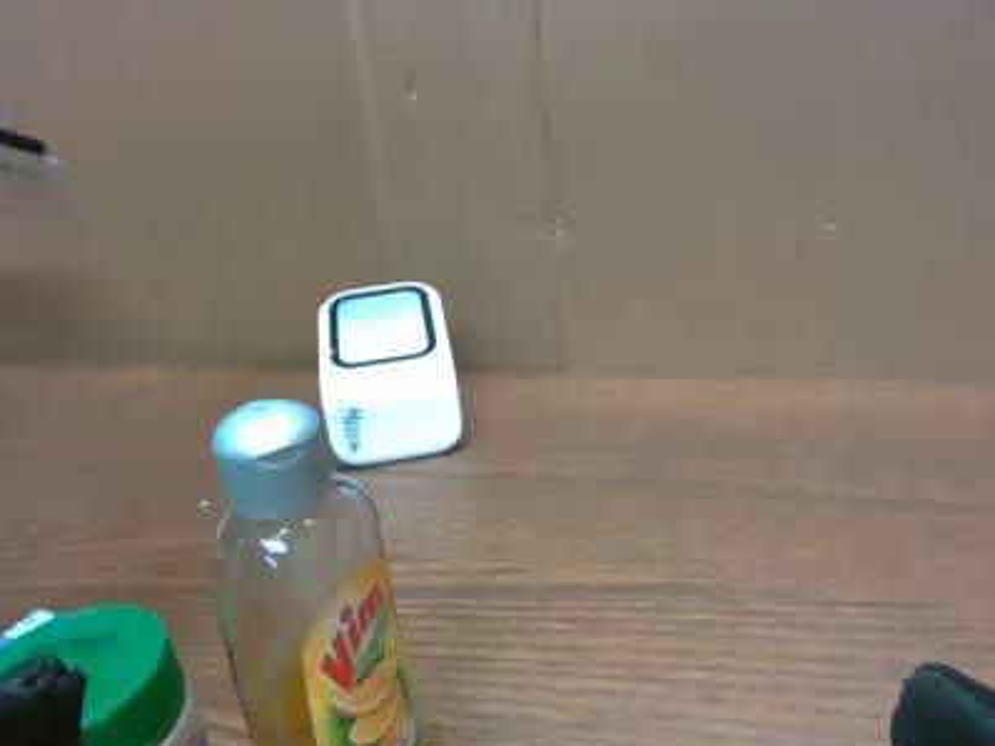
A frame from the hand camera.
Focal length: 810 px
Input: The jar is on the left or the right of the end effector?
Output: left
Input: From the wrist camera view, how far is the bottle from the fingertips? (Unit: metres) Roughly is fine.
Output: 0.16
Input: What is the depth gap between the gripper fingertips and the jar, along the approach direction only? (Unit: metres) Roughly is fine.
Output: 0.11
